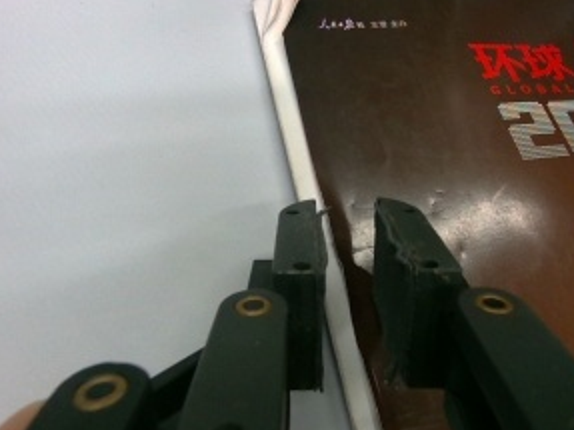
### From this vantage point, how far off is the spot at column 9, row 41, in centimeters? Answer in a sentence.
The depth is 13.7 cm.

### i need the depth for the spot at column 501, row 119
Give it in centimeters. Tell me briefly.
13.1 cm from the camera.

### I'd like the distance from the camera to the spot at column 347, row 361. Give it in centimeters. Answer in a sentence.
The spot at column 347, row 361 sits about 9.1 cm away.

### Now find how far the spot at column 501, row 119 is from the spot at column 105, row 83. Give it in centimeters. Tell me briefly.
About 12.2 cm, straight-line.

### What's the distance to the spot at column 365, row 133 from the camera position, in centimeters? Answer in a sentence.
It's roughly 11.9 cm from the lens.

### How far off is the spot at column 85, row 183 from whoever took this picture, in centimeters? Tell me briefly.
Close to 11.8 cm.

